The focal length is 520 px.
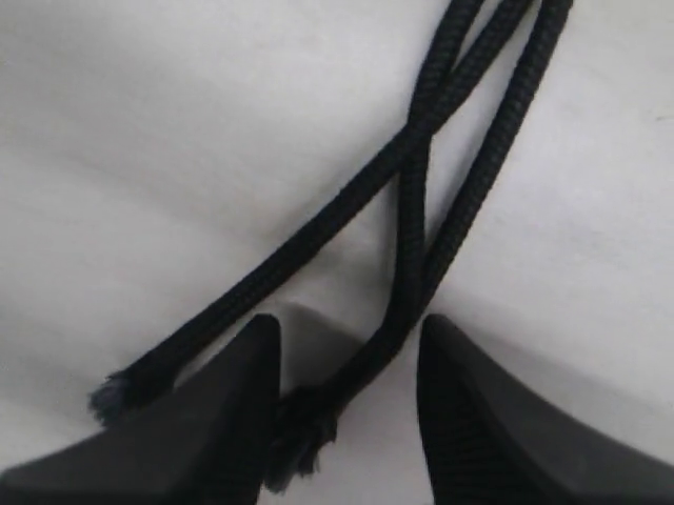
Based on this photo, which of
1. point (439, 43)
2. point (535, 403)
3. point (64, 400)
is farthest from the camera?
point (64, 400)

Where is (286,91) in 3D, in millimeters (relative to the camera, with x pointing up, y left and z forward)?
(36, 13, 134)

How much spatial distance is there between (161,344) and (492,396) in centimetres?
9.3

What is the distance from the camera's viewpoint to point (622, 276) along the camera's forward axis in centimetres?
13.7

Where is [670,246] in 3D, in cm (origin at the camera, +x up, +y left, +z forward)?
(-0.4, -8.6, 13.5)

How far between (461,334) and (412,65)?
68 millimetres

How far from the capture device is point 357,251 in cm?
13.9

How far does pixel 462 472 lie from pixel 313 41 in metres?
0.103

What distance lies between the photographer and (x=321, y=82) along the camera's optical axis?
0.437 feet

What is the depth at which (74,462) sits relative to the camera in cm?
5.8

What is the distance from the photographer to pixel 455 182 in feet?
0.445

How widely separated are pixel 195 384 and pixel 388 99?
8.5cm

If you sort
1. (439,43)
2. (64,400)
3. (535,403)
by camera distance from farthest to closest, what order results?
(64,400)
(439,43)
(535,403)

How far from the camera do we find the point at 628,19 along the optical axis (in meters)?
0.128

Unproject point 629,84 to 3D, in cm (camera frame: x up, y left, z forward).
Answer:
(3.6, -7.3, 13.0)

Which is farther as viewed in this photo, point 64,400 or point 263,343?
point 64,400

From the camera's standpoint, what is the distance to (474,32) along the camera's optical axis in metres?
0.129

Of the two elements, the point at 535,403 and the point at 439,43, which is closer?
the point at 535,403

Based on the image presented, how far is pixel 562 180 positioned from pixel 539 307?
3.4 cm

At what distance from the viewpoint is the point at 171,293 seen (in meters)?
0.143

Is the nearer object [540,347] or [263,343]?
[263,343]

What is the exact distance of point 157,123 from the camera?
0.137m

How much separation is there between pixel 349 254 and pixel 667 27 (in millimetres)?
96
